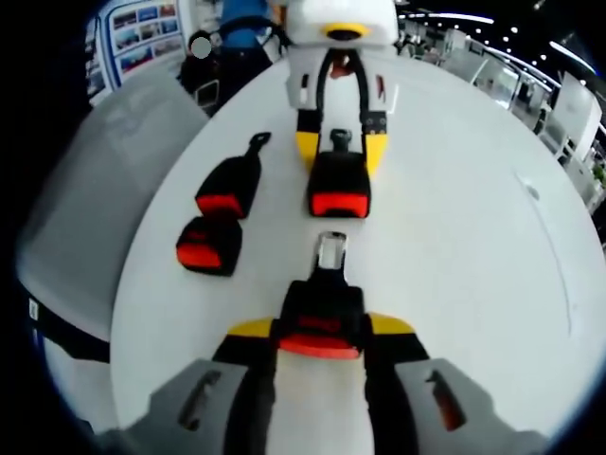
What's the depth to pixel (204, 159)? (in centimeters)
24.5 centimetres
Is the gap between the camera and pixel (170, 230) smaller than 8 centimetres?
no
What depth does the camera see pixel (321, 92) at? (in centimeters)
14.9 centimetres
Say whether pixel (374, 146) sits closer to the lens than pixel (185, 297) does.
no
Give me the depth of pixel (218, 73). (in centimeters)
113.4 centimetres
